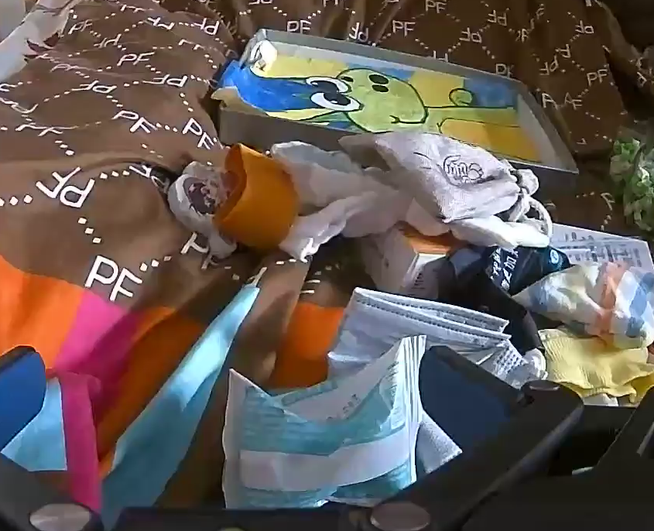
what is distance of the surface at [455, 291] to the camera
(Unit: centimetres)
36.6 cm
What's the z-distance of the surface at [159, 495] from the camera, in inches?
9.1 in
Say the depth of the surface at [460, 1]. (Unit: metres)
0.787 m
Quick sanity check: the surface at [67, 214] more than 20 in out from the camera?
no
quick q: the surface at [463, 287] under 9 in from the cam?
no
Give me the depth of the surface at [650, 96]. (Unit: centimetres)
69.4 cm
